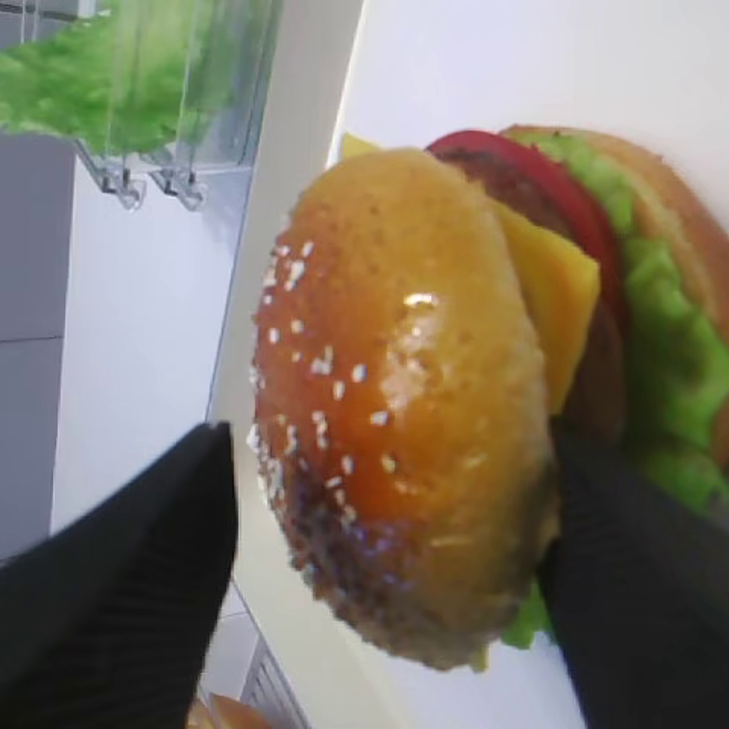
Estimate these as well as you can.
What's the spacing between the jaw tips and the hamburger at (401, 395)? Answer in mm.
That's about 31 millimeters.

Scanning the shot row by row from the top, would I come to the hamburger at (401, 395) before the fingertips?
Yes.

